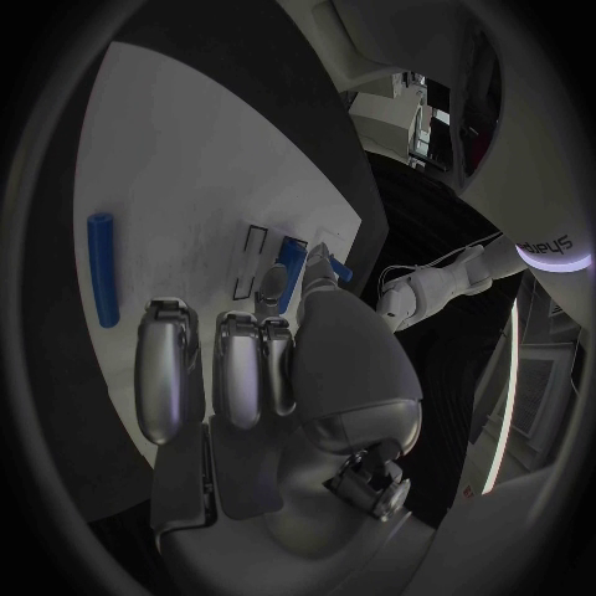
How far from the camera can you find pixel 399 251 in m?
1.164

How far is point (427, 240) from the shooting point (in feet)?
3.431

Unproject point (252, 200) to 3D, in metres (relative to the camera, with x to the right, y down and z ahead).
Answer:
(-0.034, -0.063, 0.124)

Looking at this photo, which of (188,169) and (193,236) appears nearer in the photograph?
(188,169)

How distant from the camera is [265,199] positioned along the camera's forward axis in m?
0.133

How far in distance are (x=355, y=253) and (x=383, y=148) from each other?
135.8cm

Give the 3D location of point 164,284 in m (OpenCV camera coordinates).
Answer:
(-0.091, -0.007, 0.095)

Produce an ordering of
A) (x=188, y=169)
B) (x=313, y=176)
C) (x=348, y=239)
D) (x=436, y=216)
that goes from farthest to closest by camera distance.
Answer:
(x=436, y=216) > (x=348, y=239) > (x=313, y=176) > (x=188, y=169)

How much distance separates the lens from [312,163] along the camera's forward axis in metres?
0.156

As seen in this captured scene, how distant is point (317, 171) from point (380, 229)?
447 millimetres

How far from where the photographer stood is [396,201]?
1153mm

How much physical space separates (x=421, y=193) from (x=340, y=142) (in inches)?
55.83

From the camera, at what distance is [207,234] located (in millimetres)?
107

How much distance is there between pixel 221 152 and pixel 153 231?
6.0cm

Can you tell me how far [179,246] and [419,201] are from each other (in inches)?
62.27

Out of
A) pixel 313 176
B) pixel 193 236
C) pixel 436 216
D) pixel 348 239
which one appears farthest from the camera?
pixel 436 216

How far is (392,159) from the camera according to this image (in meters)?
1.118

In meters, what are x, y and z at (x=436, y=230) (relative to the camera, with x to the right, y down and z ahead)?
(1.129, -0.425, 1.001)

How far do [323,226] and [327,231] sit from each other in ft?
0.052

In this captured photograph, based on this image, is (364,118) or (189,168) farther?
(364,118)

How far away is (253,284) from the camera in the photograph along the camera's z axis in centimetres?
15.5

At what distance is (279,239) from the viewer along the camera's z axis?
0.494 ft
